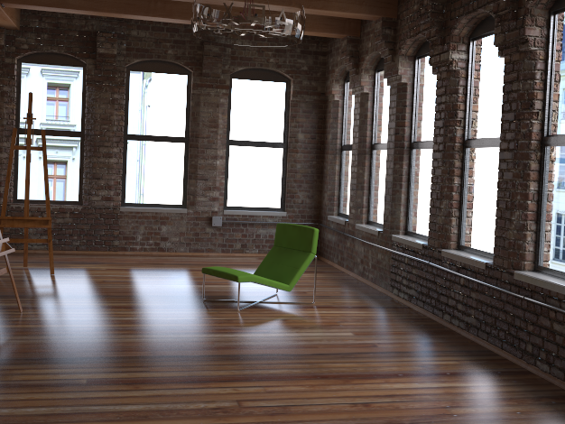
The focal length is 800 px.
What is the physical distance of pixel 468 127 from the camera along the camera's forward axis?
24.3 feet

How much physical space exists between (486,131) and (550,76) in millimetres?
1155

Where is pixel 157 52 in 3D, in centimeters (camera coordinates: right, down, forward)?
(-179, -230, 1168)

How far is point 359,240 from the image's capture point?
10087mm

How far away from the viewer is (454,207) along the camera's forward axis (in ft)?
24.5

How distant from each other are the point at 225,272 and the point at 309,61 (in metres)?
5.25

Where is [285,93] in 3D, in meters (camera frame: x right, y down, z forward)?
(0.05, -1.82, 12.29)

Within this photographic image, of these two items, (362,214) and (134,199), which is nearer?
(362,214)

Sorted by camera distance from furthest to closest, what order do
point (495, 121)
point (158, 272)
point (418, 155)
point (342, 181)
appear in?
1. point (342, 181)
2. point (158, 272)
3. point (418, 155)
4. point (495, 121)

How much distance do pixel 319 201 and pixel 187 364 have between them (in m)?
6.88

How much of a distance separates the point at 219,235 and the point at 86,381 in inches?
273

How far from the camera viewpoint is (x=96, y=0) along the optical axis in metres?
9.68

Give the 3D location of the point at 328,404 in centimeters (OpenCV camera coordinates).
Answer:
(27, 115, 480)

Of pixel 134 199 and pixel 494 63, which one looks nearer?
pixel 494 63

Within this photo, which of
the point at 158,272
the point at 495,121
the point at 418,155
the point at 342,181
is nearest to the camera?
the point at 495,121

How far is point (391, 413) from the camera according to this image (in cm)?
466

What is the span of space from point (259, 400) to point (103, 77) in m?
7.73

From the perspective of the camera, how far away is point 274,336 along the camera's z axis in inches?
261

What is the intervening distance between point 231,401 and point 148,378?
2.39ft

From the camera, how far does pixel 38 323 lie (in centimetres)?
687

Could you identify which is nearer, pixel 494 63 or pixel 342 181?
pixel 494 63

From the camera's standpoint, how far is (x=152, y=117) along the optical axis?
11949mm

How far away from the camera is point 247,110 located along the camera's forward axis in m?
12.2
